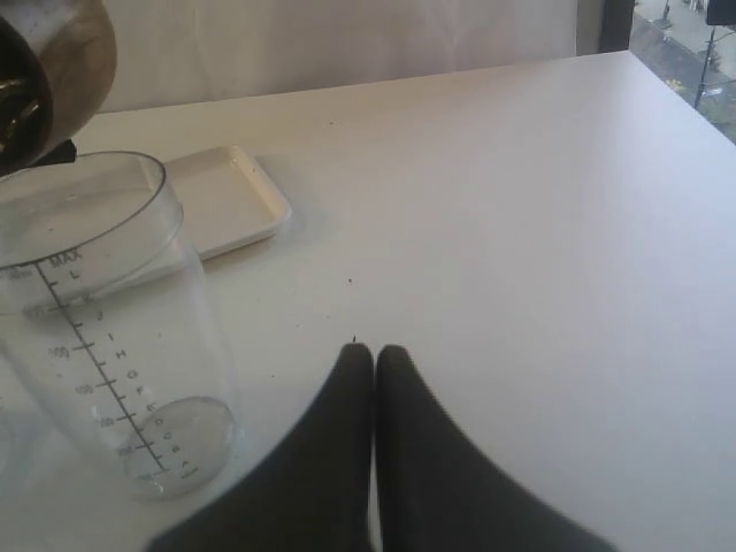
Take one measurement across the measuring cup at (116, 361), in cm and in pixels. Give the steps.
Real span ~ 16.5 cm
Edge pixels: (57, 165), (157, 495)
Span in the image = sqrt((157 - 57)**2 + (495 - 165)**2) = 345 px
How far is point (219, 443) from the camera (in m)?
0.287
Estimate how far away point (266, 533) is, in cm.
5.7
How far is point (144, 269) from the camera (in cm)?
20.8
